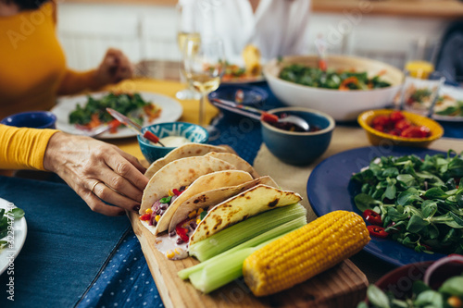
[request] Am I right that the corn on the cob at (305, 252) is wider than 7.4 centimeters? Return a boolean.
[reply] False
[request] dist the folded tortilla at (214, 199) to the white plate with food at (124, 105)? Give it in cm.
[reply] Around 45.4 centimeters.
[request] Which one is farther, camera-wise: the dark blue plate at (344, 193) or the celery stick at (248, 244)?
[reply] The dark blue plate.
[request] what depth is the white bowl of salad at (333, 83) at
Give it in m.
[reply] Around 1.002 meters.
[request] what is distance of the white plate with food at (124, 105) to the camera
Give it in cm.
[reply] Around 96.2 centimeters.
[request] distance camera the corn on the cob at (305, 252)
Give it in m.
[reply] Around 0.513 meters.
